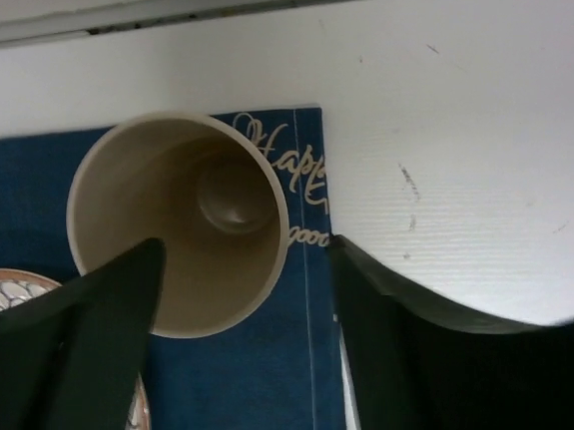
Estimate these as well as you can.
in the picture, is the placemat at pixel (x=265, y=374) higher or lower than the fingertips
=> lower
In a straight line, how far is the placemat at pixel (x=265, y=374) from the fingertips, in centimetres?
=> 17.3
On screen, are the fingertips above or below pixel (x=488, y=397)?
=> above
